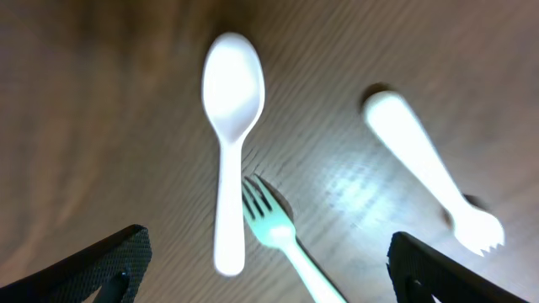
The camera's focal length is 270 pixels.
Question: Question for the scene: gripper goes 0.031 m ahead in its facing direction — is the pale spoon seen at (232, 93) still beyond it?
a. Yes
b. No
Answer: a

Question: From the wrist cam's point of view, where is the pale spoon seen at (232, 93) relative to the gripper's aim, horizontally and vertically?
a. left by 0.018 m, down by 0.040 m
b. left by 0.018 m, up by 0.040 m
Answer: b

